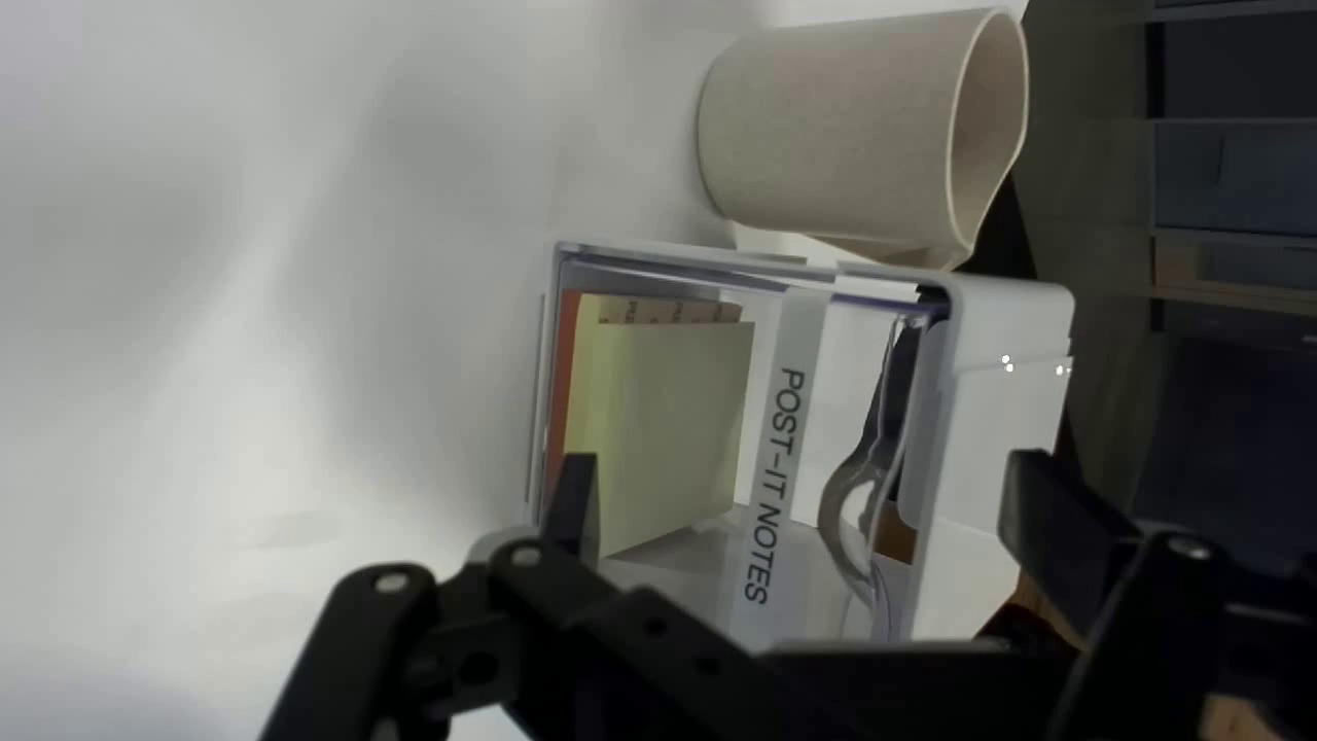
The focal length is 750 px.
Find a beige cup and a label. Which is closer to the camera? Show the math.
Beige cup: at (866, 111), depth ≈ 24.7 cm
Label: at (766, 605), depth ≈ 19.8 cm
Comparison: 19.8 < 24.7
Closer: label
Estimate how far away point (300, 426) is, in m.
0.20
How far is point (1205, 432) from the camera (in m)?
4.72
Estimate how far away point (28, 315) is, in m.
0.15
